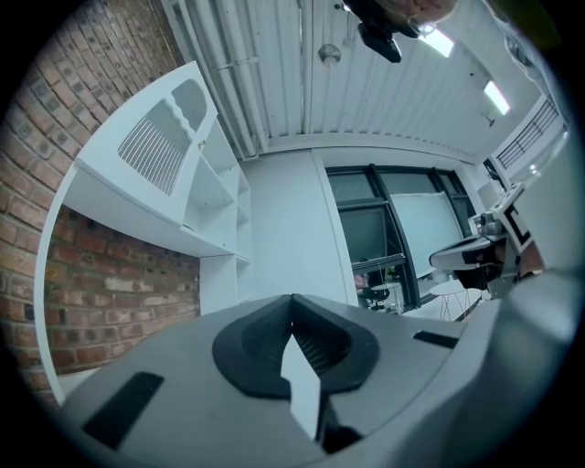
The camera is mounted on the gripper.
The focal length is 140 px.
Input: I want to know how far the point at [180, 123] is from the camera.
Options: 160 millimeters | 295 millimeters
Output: 295 millimeters
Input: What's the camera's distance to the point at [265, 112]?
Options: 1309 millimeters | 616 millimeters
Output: 1309 millimeters
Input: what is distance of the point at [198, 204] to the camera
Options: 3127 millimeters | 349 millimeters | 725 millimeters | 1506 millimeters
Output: 725 millimeters
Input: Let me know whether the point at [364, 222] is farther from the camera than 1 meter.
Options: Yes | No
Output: Yes
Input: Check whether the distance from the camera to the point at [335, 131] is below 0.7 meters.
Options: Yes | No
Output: No
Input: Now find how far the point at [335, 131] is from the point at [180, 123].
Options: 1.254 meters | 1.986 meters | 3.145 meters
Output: 1.986 meters
